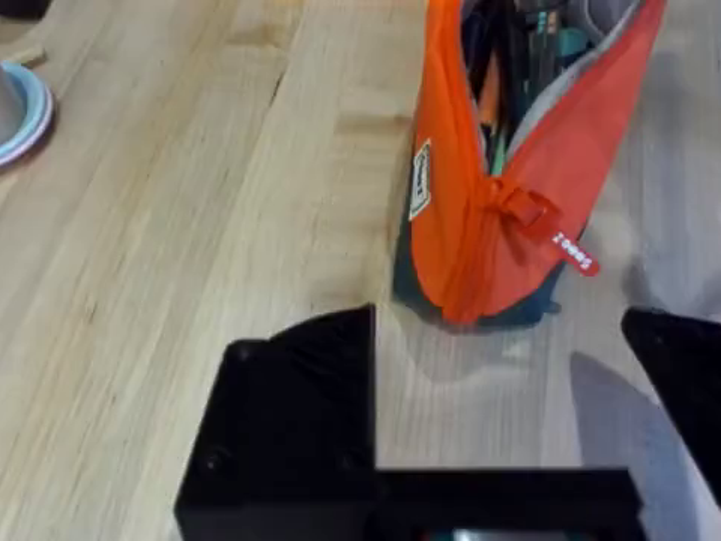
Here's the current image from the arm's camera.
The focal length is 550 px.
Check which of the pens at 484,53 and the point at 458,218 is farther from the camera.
That's the pens at 484,53.

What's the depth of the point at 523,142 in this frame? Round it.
Depth: 21 centimetres.

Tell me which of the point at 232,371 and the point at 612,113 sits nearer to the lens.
The point at 232,371 is the nearer one.

